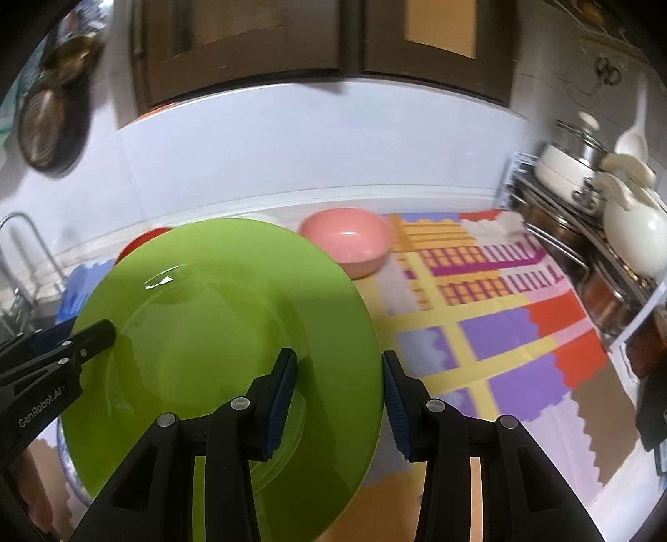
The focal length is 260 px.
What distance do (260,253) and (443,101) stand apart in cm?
39.3

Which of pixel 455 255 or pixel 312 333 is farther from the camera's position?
pixel 455 255

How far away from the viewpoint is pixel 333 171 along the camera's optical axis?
38.7 cm

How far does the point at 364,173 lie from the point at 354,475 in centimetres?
41.6

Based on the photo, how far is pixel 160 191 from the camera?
33.3cm

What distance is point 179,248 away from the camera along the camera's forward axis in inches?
6.47

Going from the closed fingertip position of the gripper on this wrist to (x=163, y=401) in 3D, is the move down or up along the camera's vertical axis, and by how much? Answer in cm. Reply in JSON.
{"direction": "down", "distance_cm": 2.9}

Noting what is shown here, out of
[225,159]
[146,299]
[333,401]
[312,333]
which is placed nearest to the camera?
[333,401]

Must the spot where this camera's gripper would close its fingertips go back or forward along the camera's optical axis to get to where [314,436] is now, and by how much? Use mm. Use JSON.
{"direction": "back", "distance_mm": 40}

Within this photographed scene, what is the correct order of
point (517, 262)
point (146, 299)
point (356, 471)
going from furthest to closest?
point (517, 262)
point (146, 299)
point (356, 471)

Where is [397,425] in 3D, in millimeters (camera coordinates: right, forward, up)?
(21, 78, -48)

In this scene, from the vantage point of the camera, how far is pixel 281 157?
0.35m

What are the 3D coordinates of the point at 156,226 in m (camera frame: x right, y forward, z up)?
(-0.331, 0.375, 0.111)

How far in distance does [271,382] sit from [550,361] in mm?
347

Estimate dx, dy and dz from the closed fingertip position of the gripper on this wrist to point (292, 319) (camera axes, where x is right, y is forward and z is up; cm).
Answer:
(-2.5, 0.3, 2.0)

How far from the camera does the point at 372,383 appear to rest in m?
0.10

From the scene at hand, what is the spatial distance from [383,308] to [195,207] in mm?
345

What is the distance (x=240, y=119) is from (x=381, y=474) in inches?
17.92

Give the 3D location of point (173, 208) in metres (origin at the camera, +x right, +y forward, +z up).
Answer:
(-0.283, 0.364, 0.136)

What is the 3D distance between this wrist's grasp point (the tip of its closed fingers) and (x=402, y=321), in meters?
0.18

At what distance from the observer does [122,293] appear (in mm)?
143

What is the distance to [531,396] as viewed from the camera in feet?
0.70

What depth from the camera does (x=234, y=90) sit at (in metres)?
0.26

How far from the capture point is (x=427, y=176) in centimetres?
41.9

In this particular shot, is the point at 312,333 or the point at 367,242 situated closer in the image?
the point at 312,333

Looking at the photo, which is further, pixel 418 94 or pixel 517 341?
pixel 418 94

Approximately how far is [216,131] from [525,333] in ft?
1.71
